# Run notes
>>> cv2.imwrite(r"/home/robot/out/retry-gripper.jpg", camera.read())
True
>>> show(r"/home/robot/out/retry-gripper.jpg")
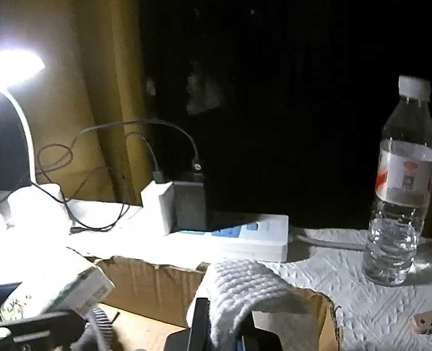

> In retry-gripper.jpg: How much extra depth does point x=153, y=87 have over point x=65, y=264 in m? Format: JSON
{"result_m": 0.428}
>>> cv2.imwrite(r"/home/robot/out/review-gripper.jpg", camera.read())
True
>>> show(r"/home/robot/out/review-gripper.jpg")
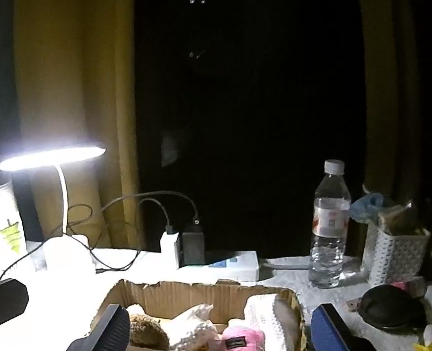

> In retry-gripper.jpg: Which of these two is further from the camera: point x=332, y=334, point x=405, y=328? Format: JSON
{"result": "point x=405, y=328"}
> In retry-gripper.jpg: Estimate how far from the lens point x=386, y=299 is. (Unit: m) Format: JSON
{"result_m": 0.272}
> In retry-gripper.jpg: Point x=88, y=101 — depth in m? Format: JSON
{"result_m": 0.544}
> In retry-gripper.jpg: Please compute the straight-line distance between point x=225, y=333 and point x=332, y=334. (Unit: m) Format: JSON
{"result_m": 0.119}
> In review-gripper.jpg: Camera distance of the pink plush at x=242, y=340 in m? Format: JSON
{"result_m": 0.325}
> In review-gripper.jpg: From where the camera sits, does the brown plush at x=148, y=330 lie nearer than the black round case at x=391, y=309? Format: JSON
{"result": true}
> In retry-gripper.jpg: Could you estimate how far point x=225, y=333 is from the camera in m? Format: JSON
{"result_m": 0.096}
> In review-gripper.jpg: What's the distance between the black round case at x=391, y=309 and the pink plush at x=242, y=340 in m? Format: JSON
{"result_m": 0.232}
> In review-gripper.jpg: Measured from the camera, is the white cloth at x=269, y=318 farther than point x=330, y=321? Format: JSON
{"result": true}
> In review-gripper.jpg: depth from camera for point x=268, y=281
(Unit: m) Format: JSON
{"result_m": 0.527}
